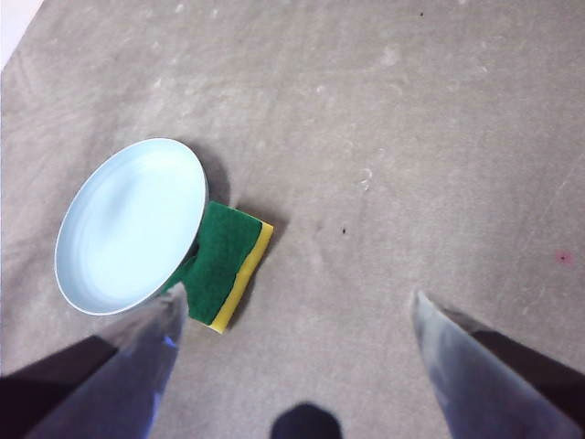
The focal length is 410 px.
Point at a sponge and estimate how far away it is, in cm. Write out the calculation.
Location: (232, 240)
Endpoints: (190, 316), (243, 213)
Size in the image = √((243 − 190)² + (316 − 213)²) = 116 px
Physical size ≈ 9.7 cm
Depth = focal length × physical size / size in the image = 410 × 9.7 / 116 = 34.3 cm
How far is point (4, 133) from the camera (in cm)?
68.0
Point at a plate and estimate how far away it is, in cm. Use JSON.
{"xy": [132, 219], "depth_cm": 46.0}
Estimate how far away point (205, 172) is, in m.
0.449
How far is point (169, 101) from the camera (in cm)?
52.6
